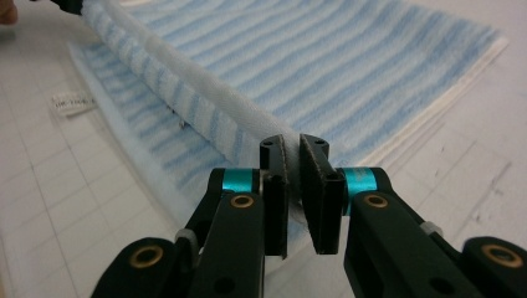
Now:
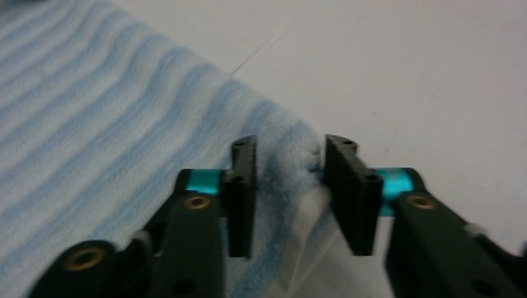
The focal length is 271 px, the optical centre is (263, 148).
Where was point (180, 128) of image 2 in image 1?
[377, 34]
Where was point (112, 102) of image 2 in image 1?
[329, 22]
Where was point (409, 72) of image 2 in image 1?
[509, 22]
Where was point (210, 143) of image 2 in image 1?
[397, 40]
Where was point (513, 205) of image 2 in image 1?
out of view
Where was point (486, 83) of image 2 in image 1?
out of view
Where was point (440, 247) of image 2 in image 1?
on the gripper
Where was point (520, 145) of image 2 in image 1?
out of view
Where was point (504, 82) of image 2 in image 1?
out of view
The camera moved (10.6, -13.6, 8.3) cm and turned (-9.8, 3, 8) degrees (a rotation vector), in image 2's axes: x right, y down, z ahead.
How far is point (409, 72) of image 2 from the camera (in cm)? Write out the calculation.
Match in image 1: (509, 22)
Lens distortion: small
With the camera's turn undone = (509, 22) rotated by (9.8, -3, -8) degrees = (485, -68)
Parallax in y = -68 - 72 = -140 px
Pixels from centre = -68 - 148 = -216 px
Depth = (focal length · move down - pixels from centre · move ahead) / parallax = (271 · (-13.6) - (-216) · 8.3) / (-140) = (-3685.6 - (-1792.8)) / (-140) = -1892.8 / (-140) = 13.5 cm
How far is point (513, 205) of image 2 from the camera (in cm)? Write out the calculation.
Match in image 1: out of view, so can't triangulate
Estimated depth ≈ 10.1 cm
